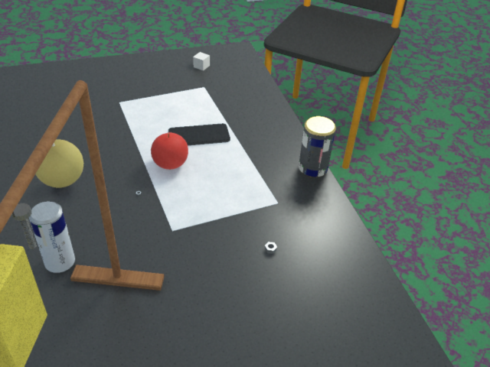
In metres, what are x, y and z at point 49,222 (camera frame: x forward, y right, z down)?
(0.867, -0.318, 0.063)

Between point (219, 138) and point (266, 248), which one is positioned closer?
point (266, 248)

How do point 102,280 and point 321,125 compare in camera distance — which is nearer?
point 102,280

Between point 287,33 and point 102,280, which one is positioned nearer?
point 102,280

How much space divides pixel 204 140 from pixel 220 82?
0.885 ft

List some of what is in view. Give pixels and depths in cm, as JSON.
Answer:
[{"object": "block", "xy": [201, 61], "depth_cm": 147.4}, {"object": "can", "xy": [52, 236], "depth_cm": 88.7}]

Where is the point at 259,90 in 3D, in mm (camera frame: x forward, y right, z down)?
(1428, 38, -249)

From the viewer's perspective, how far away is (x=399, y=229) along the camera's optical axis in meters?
1.944

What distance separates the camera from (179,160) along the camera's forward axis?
1.137m

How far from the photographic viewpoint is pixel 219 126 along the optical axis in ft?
4.213

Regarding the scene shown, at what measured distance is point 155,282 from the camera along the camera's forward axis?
3.060ft

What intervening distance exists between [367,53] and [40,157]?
1.619 meters

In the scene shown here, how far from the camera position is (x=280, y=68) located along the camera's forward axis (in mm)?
2761

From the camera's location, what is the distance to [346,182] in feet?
6.970

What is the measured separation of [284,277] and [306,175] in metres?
0.286

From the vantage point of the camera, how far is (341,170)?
7.137ft

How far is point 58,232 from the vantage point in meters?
0.890

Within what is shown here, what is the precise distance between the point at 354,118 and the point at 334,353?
1.303 m
